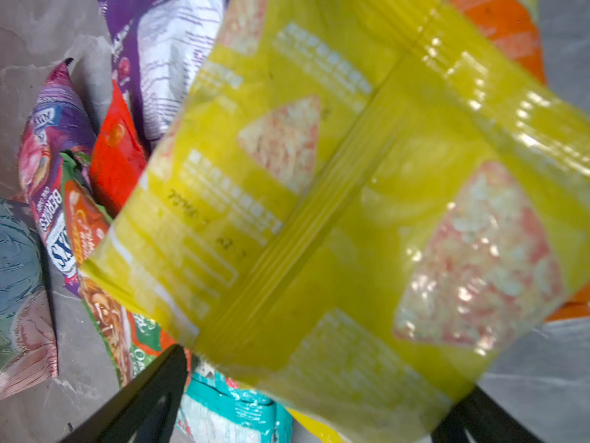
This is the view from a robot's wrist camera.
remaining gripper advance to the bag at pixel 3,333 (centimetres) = 10.7
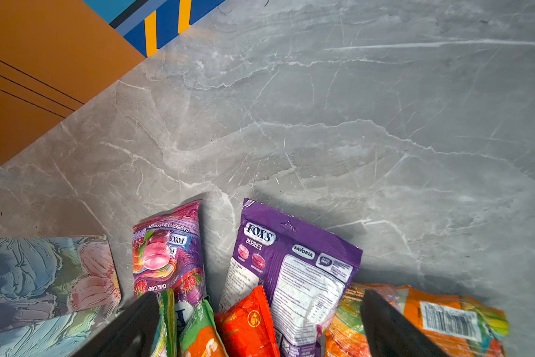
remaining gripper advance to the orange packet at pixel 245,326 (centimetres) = 5.5
